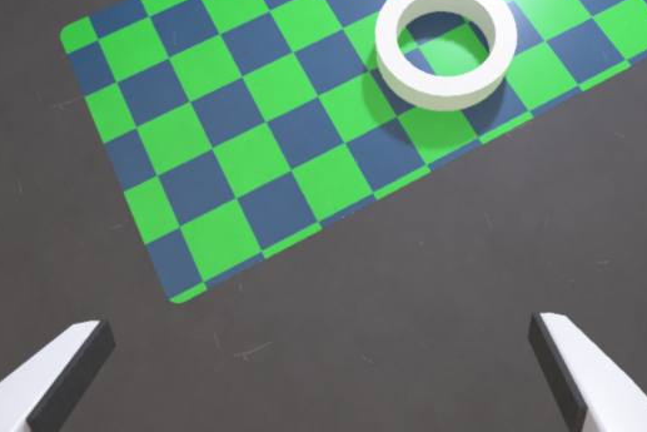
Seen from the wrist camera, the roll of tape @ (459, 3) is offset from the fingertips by 0.086 m right.
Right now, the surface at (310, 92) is 0.303 m from the gripper tips.
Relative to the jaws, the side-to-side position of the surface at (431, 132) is 0.060 m right.
